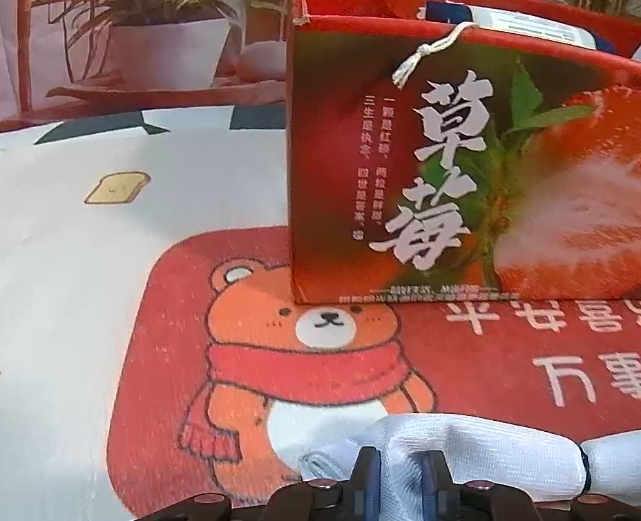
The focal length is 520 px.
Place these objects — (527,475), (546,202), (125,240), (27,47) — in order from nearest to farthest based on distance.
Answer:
1. (527,475)
2. (546,202)
3. (125,240)
4. (27,47)

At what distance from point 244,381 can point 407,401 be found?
0.07 m

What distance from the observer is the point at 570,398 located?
0.19 m

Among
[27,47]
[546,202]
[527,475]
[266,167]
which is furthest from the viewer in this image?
[27,47]

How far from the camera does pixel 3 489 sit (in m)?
0.15

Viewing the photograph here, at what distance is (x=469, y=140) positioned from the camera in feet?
0.62

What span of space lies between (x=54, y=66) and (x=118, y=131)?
21.6 cm

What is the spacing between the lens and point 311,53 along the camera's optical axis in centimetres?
16.7

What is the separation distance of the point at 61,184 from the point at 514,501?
0.36m

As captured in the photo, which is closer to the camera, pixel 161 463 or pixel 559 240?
pixel 161 463

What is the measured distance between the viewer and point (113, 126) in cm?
43.5

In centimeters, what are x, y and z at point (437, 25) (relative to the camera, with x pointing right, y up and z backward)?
(3.7, 8.3, -16.3)

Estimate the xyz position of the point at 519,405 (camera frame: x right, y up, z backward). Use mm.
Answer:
(79, -58, -190)

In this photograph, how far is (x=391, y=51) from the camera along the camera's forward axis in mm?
167

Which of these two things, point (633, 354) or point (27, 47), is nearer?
point (633, 354)

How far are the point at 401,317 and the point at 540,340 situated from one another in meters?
0.07

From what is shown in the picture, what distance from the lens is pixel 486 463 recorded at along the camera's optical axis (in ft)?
0.46

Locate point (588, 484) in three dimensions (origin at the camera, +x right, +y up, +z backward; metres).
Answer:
(0.088, -0.073, -0.141)

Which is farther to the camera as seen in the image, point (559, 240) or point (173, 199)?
point (173, 199)

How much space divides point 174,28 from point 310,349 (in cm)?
45.3

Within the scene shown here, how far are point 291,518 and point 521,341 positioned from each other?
0.17 meters

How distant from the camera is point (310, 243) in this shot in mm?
215

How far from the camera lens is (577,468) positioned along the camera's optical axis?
5.56 inches
